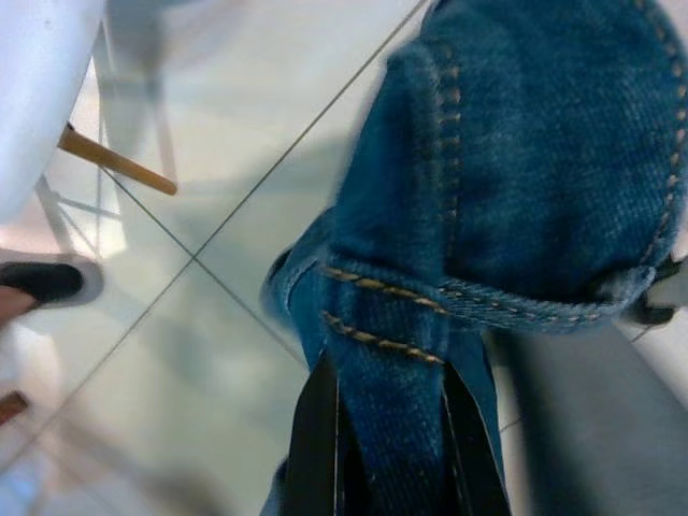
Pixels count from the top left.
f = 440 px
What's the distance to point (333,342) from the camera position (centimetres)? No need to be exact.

7

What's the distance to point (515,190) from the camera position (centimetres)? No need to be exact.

9

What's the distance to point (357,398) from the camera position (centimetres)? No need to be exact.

7

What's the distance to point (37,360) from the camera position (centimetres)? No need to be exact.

81

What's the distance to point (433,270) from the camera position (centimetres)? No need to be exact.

7

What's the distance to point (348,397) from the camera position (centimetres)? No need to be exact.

7

